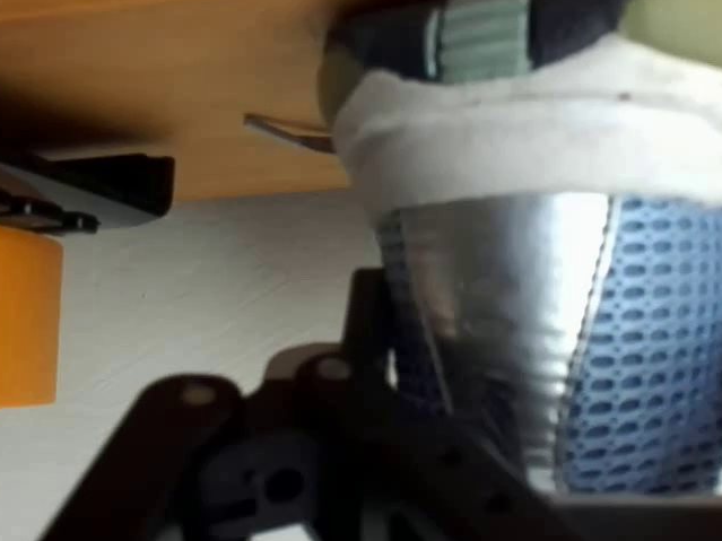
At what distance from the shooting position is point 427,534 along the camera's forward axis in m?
0.087

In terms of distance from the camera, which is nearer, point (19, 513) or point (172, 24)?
point (172, 24)

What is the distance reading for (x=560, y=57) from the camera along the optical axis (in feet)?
0.371

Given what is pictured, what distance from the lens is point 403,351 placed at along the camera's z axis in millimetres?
140

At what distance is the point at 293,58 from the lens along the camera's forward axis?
0.574 ft

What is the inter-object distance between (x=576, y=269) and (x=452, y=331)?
0.022 m

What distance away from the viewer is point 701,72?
113 millimetres

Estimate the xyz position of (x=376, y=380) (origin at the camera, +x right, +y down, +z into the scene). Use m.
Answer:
(0.002, 0.016, 0.120)

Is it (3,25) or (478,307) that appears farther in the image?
(3,25)

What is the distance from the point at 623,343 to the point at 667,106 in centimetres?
3.5

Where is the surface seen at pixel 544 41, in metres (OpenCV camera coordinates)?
(0.026, -0.032, 0.114)

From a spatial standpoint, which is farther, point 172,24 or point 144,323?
point 144,323

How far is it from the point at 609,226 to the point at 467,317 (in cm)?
2.6

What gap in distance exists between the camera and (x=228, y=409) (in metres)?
0.113

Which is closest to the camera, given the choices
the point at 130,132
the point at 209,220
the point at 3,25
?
the point at 3,25

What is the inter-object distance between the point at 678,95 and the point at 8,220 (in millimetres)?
174

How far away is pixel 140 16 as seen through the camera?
0.489 feet

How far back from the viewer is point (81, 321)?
0.419 metres

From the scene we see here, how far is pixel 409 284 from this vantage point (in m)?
0.135

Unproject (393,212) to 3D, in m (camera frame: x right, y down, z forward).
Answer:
(0.005, -0.009, 0.132)

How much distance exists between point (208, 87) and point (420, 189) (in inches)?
3.38

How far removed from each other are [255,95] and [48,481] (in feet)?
0.955

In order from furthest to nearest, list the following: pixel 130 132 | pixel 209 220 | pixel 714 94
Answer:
1. pixel 209 220
2. pixel 130 132
3. pixel 714 94
